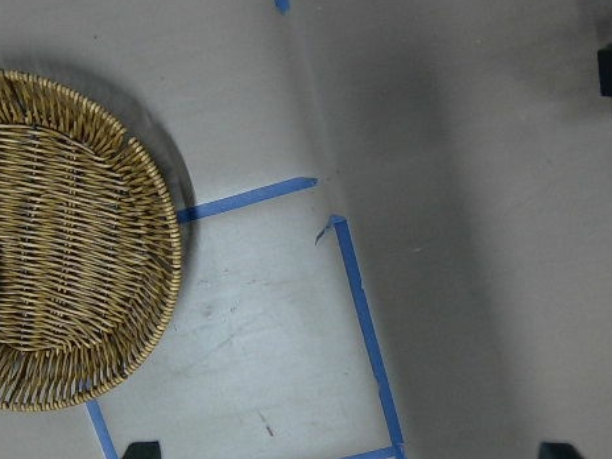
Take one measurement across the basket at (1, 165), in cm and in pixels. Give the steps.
Actual size ≈ 25.0 cm
Edges: (21, 73), (21, 409)
Size in the image = 409 - 73 = 336 px
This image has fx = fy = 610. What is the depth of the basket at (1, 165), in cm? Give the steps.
Distance from the camera = focal length × actual size / size in the image = 610 × 25.0 / 336 = 45.4 cm
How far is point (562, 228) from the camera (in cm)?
46.2
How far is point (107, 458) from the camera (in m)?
0.510
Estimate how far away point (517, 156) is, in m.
0.451
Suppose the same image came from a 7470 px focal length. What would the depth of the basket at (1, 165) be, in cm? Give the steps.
Distance from the camera = focal length × actual size / size in the image = 7470 × 25.0 / 336 = 555.8 cm
